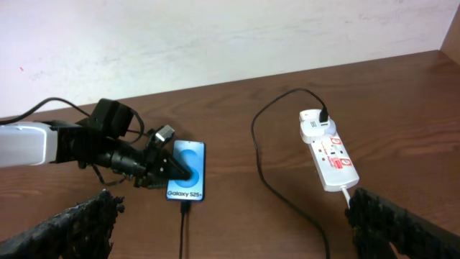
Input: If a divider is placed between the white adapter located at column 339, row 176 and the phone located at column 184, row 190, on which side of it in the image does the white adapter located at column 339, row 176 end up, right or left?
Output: right
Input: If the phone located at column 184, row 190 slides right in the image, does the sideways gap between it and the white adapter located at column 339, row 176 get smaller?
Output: yes
